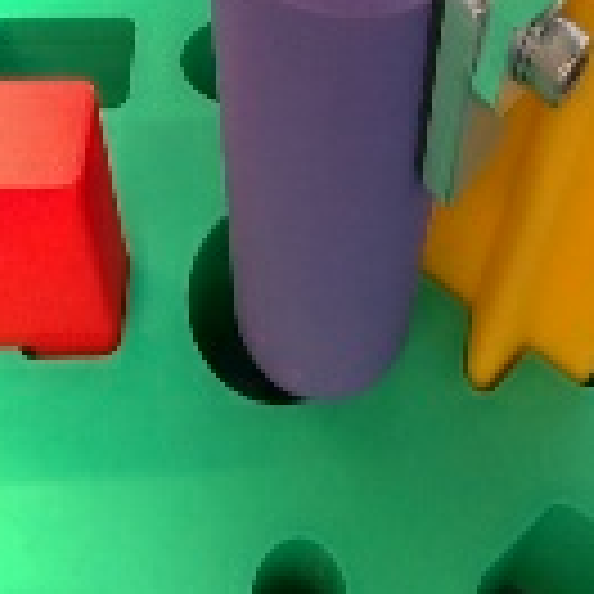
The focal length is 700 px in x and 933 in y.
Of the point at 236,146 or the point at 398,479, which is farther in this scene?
the point at 398,479

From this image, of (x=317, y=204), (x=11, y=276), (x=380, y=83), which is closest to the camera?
(x=380, y=83)

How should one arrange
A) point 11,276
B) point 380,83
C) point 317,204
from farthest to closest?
point 11,276 > point 317,204 > point 380,83

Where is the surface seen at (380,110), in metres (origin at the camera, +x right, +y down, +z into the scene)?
(0.015, -0.025, 0.122)

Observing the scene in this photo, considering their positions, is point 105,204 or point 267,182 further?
point 105,204

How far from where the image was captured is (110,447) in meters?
0.182

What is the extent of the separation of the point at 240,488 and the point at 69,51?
0.147 metres

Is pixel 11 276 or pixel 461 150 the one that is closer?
pixel 461 150

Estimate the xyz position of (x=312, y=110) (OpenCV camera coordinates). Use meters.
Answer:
(0.003, -0.025, 0.122)

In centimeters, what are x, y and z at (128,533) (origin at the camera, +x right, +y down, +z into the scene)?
(-4.0, 4.1, 17.3)

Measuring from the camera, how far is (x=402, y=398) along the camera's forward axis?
189 mm

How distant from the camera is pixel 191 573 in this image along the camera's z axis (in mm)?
170

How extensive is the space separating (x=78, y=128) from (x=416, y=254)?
0.082 m

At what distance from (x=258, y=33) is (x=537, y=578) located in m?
0.150

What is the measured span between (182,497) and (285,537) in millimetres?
26

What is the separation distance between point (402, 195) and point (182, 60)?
125mm

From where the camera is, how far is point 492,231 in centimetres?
17.7

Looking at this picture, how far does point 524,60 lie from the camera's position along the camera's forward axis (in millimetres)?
110

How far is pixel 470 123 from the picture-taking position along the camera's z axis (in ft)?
0.408

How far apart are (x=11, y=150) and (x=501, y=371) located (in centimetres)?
13.0

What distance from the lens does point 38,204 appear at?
0.154 metres

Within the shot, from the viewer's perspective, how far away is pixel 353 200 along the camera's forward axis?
13.8cm

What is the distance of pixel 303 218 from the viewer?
0.143 metres
